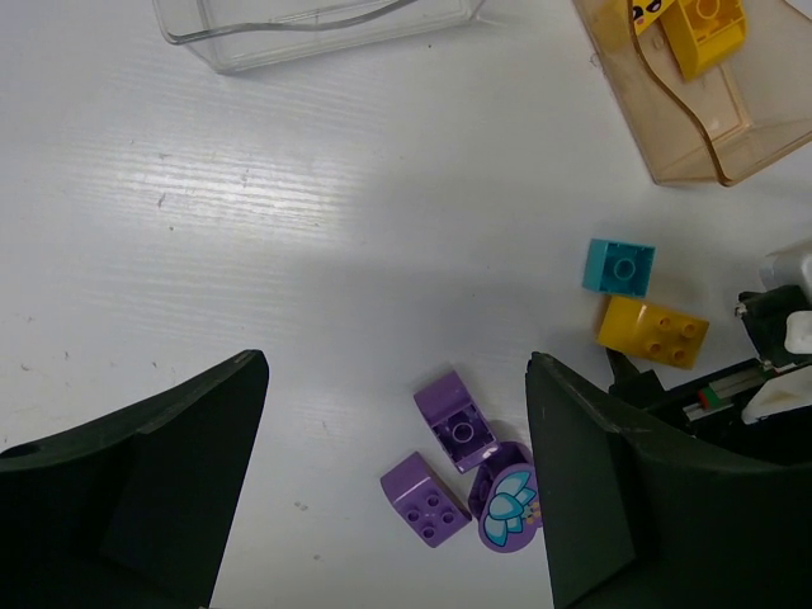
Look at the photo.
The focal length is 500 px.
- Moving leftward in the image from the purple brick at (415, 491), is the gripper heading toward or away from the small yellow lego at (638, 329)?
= away from
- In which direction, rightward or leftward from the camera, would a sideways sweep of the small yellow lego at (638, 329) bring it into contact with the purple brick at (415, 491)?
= leftward
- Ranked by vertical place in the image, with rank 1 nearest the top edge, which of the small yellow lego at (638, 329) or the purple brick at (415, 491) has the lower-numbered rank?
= the small yellow lego
